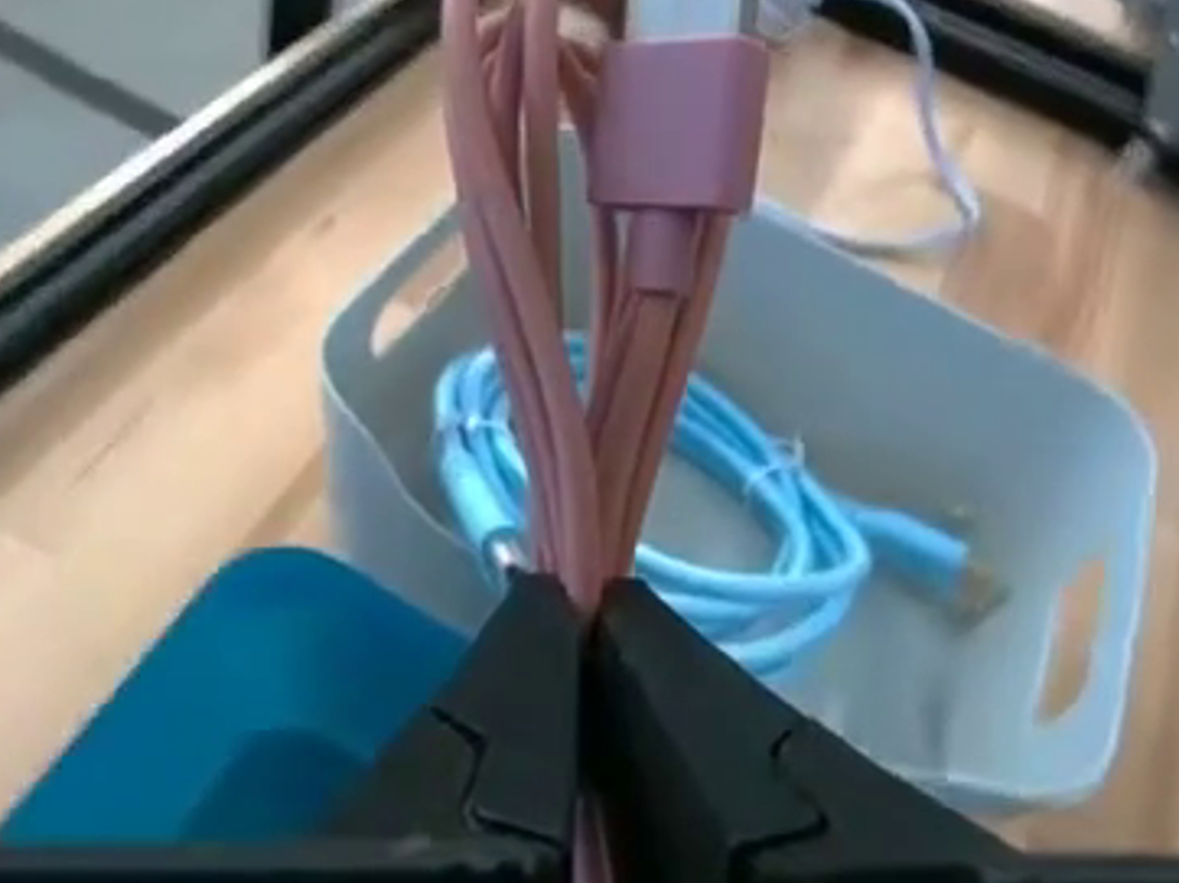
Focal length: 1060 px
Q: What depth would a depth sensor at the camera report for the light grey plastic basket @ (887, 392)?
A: approximately 33.0 cm
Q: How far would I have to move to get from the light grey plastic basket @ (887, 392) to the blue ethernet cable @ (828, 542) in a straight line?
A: approximately 5.3 cm
